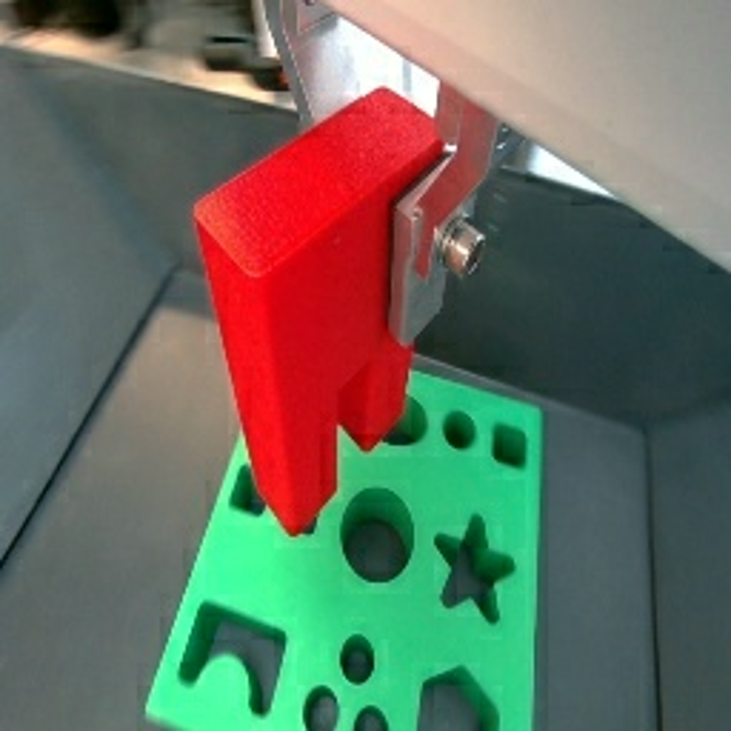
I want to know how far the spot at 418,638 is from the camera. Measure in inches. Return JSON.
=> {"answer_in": 11.3}
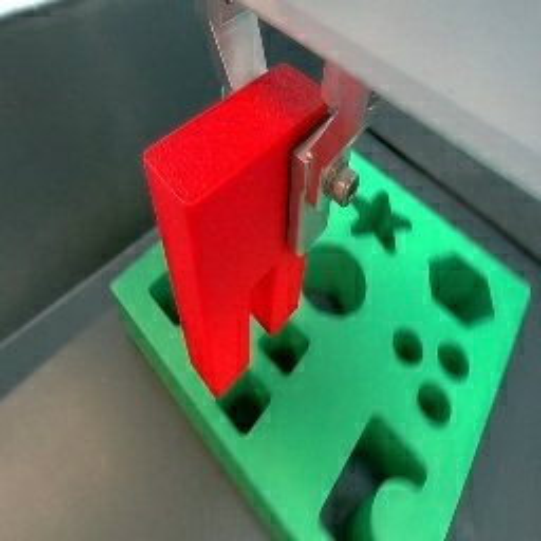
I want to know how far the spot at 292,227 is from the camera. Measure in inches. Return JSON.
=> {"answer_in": 5.3}
